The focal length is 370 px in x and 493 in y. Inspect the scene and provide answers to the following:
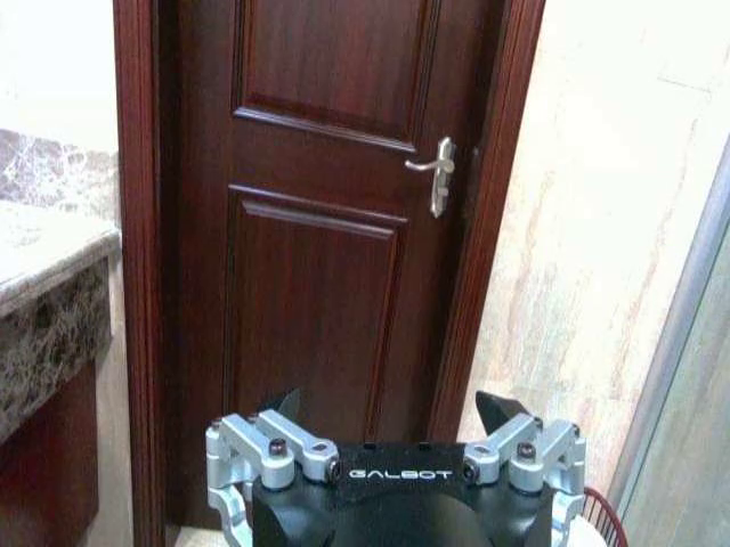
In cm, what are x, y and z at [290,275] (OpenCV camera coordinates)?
(-21.7, -0.3, 100.3)

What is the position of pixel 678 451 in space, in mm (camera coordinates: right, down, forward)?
(870, 374, 1053)

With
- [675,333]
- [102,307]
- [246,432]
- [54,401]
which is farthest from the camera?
[675,333]

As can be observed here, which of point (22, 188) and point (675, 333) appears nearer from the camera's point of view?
point (22, 188)

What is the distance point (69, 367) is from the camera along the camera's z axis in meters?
0.759

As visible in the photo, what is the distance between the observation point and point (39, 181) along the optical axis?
0.827m

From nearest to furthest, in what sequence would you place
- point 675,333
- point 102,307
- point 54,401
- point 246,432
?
point 246,432 → point 54,401 → point 102,307 → point 675,333

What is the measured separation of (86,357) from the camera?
828 mm

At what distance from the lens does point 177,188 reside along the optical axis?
36.22 inches

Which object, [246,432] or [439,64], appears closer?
[246,432]

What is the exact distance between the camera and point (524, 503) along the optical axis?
126 mm

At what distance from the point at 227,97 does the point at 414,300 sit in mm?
613

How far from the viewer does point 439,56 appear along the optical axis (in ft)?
2.947

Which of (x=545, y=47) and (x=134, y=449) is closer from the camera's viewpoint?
(x=545, y=47)

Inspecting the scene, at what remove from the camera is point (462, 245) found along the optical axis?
91.7 centimetres

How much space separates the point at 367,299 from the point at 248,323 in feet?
1.100

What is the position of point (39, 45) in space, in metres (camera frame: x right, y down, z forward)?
(-0.697, -0.365, 0.785)

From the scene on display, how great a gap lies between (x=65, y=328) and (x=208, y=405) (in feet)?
1.419

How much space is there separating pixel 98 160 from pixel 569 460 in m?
0.996

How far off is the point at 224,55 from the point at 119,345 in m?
0.606

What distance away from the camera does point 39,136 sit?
0.820m

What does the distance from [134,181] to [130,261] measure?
14.3 cm

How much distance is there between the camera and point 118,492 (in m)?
1.047
